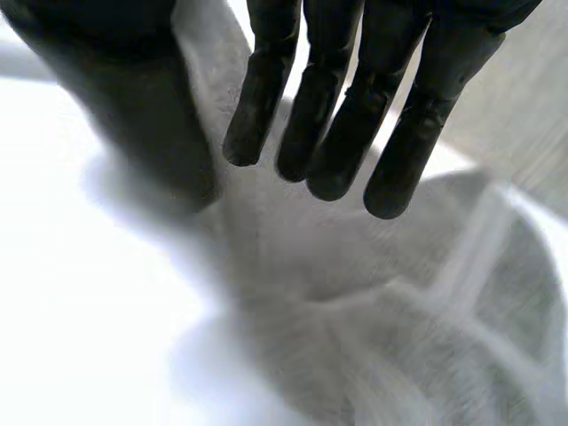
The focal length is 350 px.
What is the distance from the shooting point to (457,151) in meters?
0.698

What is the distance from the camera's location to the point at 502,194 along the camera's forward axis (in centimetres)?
60.8

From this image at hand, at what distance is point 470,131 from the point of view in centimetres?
67.6

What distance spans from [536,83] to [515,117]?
0.060 meters

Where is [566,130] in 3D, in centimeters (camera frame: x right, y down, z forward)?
(45.9, -12.7, 55.7)

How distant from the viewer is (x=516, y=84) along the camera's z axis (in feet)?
2.001

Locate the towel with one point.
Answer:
[373, 301]

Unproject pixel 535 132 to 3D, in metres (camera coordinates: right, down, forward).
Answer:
(0.435, -0.132, 0.591)

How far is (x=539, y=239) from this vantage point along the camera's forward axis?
48.5cm

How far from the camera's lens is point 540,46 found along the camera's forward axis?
57.8cm

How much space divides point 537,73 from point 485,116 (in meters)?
0.100

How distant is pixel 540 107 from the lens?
1.913 feet

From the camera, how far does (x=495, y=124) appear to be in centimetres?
63.9
